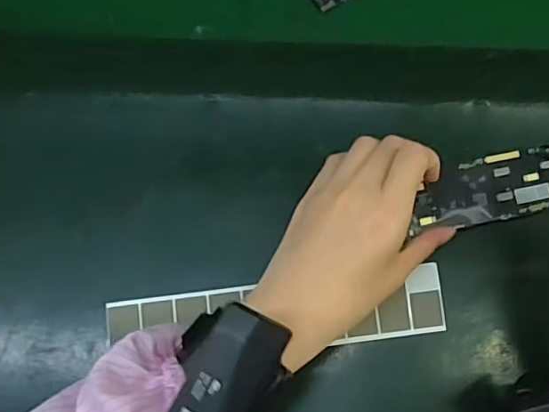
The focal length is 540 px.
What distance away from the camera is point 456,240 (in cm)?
34.8

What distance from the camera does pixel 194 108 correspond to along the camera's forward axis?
1.319 ft

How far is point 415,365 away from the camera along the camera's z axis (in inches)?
13.14

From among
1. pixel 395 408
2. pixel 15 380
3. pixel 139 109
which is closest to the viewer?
pixel 395 408

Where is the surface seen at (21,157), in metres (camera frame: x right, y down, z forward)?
(-0.159, -0.026, 0.411)

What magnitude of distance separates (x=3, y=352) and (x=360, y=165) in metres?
0.26

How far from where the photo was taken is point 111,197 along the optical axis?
0.40 m

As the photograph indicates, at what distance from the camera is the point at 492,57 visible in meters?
0.38

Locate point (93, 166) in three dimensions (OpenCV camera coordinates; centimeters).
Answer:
(-11.4, -2.1, 40.2)

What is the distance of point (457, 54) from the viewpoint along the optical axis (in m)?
0.38

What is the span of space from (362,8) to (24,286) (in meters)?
0.30

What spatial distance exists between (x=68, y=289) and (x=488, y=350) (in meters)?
0.28

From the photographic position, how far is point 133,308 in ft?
1.23

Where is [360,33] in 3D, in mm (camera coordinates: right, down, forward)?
(66, -120, 409)

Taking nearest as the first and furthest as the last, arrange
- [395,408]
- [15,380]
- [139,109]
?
[395,408], [15,380], [139,109]

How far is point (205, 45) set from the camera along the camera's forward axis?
42.1 centimetres

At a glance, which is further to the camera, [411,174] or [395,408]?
[395,408]

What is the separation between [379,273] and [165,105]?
0.20 metres

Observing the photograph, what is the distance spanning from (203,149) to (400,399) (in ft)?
0.70

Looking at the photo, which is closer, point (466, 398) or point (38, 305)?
point (466, 398)

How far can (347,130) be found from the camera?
14.80 inches

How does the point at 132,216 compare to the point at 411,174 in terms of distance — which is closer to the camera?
the point at 411,174

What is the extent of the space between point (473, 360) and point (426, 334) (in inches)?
1.43
